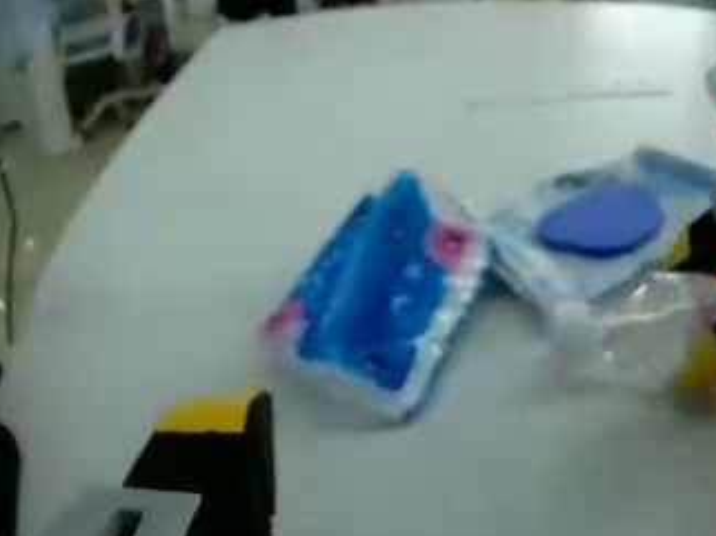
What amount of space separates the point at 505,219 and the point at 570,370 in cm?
14.1

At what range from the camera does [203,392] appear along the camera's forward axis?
270 millimetres

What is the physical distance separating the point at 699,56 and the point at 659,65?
0.476 feet

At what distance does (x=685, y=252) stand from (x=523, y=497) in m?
0.159

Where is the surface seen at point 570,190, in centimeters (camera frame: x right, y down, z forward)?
(17.1, -6.2, 35.0)

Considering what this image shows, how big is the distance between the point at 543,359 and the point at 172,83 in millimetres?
716

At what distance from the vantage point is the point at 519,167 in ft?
1.305

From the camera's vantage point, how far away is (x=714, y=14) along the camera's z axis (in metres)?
0.910

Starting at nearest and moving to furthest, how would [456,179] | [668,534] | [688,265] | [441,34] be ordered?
[668,534] < [688,265] < [456,179] < [441,34]

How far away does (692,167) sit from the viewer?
308mm

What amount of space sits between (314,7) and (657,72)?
2197 millimetres

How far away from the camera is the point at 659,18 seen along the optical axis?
0.820m

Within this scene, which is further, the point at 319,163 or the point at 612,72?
the point at 612,72

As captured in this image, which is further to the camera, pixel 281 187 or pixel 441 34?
pixel 441 34

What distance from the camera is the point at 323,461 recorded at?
0.228m

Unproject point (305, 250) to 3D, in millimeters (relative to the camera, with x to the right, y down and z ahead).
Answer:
(-40, -12, 353)

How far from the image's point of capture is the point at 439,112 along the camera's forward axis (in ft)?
1.641

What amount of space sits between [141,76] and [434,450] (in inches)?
117.64

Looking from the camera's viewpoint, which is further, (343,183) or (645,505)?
(343,183)

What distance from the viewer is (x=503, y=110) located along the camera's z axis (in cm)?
49.0

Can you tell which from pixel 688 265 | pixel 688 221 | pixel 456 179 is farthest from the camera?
pixel 456 179

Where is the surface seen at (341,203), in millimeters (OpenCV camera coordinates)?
(-14, -53, 392)

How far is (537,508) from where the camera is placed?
0.189 metres
